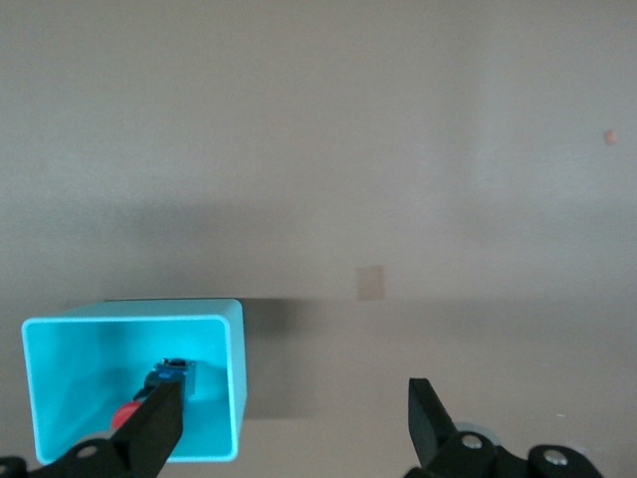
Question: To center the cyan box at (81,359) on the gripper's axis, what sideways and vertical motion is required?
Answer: To line the gripper up with the cyan box at (81,359) in its own frame, it should move 18.3 centimeters to the left and 4.4 centimeters down.

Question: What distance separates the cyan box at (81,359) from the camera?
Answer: The cyan box at (81,359) is at a depth of 30.7 centimeters.

